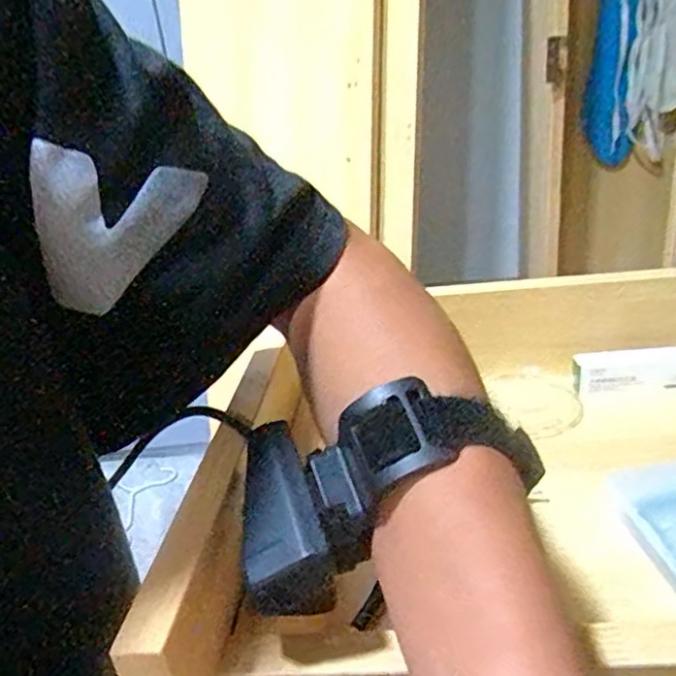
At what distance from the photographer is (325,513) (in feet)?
0.738

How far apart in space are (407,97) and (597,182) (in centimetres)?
37.4

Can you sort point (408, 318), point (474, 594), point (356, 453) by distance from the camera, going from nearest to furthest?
point (474, 594), point (356, 453), point (408, 318)

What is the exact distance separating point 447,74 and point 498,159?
7.73 inches

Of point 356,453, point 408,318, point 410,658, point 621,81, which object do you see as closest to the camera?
point 410,658

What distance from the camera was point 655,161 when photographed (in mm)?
1015

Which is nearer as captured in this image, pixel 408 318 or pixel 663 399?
pixel 408 318

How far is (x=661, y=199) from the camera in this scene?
1018mm

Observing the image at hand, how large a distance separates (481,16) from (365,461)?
42.45 inches

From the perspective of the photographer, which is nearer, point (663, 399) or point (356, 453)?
point (356, 453)

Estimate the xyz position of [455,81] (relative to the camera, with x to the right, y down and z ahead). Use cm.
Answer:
(21.8, -46.5, 122.9)

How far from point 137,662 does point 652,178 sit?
1068 millimetres

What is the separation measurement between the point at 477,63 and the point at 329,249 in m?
1.001

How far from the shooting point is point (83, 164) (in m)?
0.220

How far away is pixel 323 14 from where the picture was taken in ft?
2.979

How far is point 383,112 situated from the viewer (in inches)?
34.51

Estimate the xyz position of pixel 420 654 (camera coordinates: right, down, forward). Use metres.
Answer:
(0.025, 0.096, 0.191)

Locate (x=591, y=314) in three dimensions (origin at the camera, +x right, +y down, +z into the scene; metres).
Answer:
(0.198, -0.017, 0.504)

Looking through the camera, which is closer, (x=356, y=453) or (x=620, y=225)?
(x=356, y=453)

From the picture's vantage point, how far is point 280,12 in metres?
0.964

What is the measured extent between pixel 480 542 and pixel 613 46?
97.9 centimetres

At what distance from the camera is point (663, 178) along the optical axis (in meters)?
1.022

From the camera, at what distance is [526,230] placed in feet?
3.322
